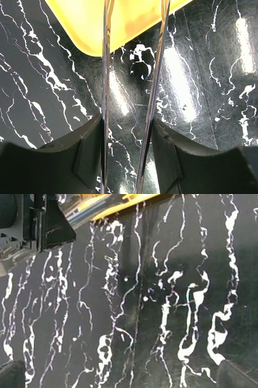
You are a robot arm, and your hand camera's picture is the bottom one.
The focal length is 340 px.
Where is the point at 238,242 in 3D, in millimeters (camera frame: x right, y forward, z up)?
(141, 445, 62)

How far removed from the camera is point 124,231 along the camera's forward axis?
549 millimetres

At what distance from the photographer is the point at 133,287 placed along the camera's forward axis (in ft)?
1.667

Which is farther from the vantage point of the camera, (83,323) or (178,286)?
(83,323)

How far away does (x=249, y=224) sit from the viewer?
44.5 cm

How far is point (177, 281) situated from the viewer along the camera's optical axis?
472 mm

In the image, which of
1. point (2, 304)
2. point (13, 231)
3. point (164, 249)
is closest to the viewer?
point (13, 231)

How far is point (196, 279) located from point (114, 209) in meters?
0.196

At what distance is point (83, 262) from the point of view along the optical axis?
576 millimetres

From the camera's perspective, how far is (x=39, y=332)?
583 mm

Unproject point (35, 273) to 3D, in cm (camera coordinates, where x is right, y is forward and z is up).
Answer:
(-17.3, 63.2, 3.2)

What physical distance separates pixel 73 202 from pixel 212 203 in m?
0.194

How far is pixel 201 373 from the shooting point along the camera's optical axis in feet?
1.365

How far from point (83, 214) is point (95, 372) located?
0.746 feet

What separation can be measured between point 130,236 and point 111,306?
4.45 inches

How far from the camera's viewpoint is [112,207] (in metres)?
0.567

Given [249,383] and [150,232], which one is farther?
[150,232]

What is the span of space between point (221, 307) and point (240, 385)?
0.323 m

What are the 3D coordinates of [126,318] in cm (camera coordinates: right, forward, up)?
(-0.3, 49.8, -4.0)

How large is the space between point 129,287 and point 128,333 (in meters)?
0.072

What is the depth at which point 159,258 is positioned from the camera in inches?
19.67

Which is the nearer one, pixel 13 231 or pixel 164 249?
pixel 13 231

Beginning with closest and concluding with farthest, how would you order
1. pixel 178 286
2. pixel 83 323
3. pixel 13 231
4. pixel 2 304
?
pixel 13 231, pixel 178 286, pixel 83 323, pixel 2 304
